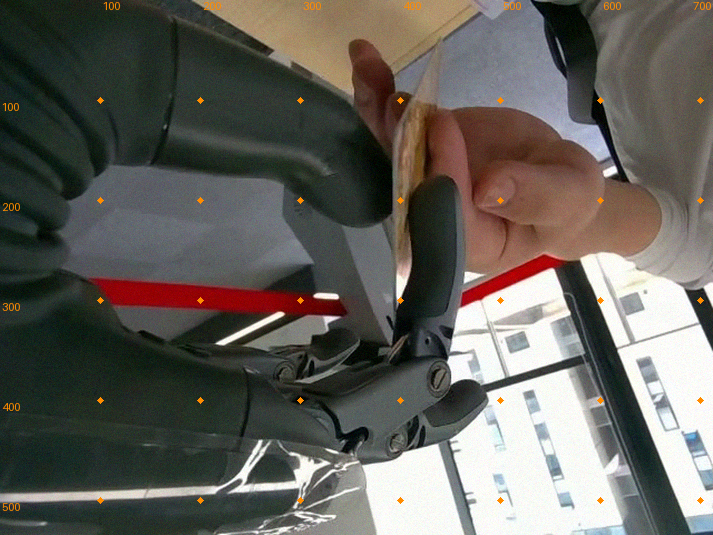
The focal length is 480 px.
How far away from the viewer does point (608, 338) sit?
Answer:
Looks like 2.83 m.
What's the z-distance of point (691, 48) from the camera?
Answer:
Depth: 0.64 m.
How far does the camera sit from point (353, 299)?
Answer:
Roughly 1.23 m.
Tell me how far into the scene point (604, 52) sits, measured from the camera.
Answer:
About 0.75 m from the camera.
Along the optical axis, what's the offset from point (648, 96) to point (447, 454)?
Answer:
About 2.79 m further away.
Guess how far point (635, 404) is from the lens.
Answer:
I'd estimate 2.64 m.
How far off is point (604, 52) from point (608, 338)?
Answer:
approx 2.50 m
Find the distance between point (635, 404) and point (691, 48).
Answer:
Approximately 2.57 m.
